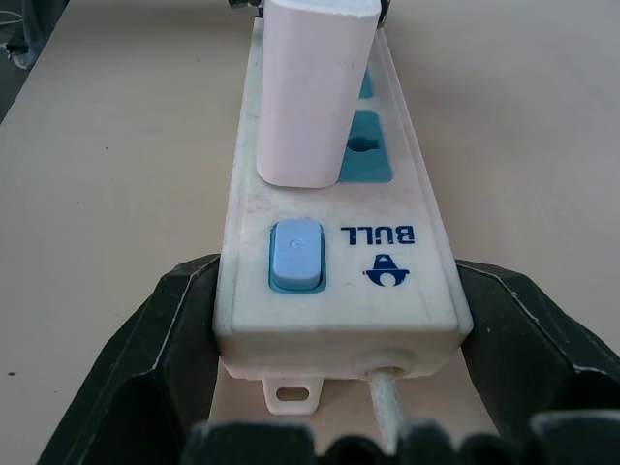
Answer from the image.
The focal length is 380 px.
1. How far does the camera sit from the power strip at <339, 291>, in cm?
about 8.4 cm
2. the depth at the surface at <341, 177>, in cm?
about 10.5 cm
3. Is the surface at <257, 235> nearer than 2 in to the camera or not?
nope
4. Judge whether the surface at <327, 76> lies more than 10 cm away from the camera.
nope
